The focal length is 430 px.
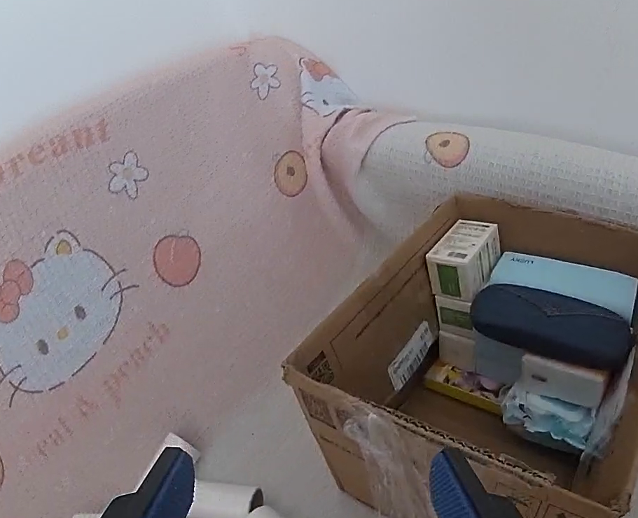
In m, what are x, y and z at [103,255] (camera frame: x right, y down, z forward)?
(-0.249, -0.013, 0.462)

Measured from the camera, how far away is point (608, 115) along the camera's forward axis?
41.2cm

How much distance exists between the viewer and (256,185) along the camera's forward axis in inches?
23.08

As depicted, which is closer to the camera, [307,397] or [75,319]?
[307,397]

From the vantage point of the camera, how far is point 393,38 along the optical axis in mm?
586

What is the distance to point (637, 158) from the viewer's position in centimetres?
37.5

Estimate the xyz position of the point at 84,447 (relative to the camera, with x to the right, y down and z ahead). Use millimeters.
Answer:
(-277, 207, 414)

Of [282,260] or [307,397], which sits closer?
[307,397]

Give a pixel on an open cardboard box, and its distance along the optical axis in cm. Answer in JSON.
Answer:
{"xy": [349, 326], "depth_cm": 35.9}

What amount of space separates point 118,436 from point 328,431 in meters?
0.287

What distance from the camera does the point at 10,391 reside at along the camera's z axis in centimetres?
37.5

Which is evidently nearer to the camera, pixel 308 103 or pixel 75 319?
pixel 75 319

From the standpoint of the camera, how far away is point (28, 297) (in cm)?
40.3

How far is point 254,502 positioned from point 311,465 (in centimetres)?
8.0

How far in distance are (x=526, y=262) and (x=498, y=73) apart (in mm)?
269

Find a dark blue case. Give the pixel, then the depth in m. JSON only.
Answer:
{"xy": [552, 326], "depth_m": 0.333}

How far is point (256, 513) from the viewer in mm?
373

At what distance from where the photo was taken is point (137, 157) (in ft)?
1.621

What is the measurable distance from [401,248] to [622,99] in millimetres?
330
